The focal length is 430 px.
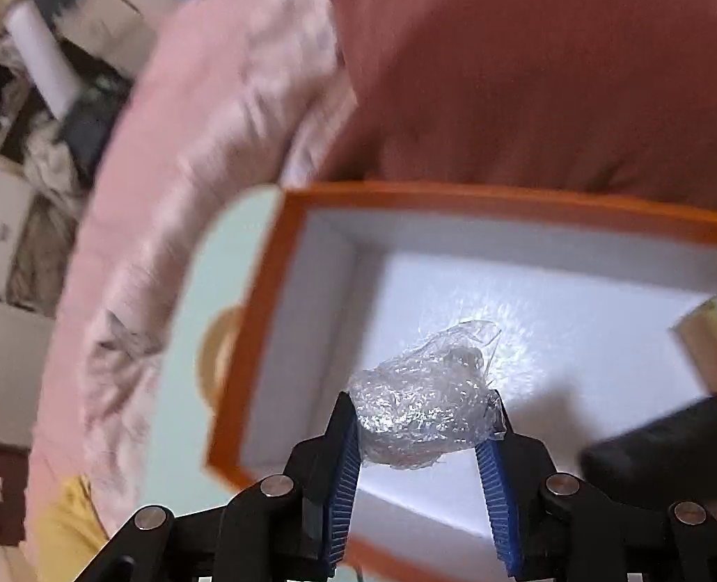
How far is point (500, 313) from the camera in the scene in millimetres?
187

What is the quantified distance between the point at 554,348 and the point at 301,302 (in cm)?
11.8

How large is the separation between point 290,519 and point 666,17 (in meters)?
0.219

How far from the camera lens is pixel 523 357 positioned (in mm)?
176

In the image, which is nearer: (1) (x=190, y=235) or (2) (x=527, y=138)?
(2) (x=527, y=138)

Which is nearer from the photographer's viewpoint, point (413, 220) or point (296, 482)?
point (296, 482)

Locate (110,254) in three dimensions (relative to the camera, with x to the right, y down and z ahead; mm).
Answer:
(-490, -70, 740)

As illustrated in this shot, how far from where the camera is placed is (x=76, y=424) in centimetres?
68.6

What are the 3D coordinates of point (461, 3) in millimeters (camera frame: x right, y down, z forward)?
(45, -141, 171)

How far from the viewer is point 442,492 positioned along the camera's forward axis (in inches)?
6.99

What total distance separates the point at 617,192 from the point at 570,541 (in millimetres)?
149

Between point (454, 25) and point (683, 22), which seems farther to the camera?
point (454, 25)

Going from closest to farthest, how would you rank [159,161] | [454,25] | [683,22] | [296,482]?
[296,482], [683,22], [454,25], [159,161]

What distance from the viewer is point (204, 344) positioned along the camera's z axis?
0.294 meters

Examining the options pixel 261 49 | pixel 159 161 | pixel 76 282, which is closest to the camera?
pixel 261 49

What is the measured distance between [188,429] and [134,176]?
688 millimetres

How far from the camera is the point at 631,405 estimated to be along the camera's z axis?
145 mm

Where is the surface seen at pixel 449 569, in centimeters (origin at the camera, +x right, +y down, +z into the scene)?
(2.7, 9.3, 11.9)

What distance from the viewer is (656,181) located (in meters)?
0.141

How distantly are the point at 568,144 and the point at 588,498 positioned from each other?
0.483ft

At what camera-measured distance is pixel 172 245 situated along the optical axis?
1.301 ft

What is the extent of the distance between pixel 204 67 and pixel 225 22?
0.468ft

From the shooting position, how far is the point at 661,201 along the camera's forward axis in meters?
0.143
